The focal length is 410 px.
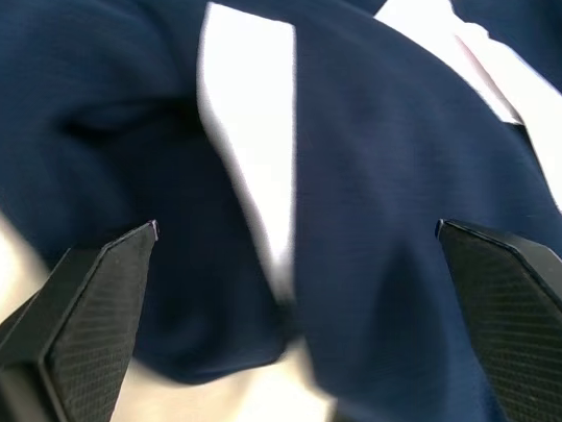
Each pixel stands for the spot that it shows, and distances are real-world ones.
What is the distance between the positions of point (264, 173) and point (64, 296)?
0.169 ft

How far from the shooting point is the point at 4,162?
0.299 feet

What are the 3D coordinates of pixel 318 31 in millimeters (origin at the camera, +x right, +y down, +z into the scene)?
(11, -53, 120)

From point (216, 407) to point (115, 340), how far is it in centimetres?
7.4

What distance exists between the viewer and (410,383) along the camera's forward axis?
0.103 m

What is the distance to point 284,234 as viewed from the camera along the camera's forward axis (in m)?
0.100

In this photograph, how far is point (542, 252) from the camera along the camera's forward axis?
0.075 m

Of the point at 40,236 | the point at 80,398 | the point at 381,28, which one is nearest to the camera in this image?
the point at 80,398

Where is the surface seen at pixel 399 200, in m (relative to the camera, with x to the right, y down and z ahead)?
(0.031, -0.003, 0.110)

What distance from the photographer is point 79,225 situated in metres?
0.097

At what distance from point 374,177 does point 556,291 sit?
5.0 cm

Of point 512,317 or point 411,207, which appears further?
point 411,207

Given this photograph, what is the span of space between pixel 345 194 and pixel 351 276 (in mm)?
21

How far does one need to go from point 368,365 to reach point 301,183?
0.158 feet

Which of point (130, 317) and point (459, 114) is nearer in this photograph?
point (130, 317)

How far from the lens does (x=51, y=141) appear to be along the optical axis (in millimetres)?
95

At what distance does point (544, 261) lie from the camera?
7.3 cm

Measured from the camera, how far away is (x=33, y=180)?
0.306 feet

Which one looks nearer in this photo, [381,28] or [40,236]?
[40,236]

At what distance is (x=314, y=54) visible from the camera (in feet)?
0.380

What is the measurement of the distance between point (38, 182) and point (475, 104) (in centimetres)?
12.8

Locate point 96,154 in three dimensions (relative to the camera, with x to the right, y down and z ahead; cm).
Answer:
(-4.8, -1.5, 10.4)

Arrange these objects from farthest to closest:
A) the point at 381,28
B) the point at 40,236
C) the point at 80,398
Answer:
the point at 381,28, the point at 40,236, the point at 80,398
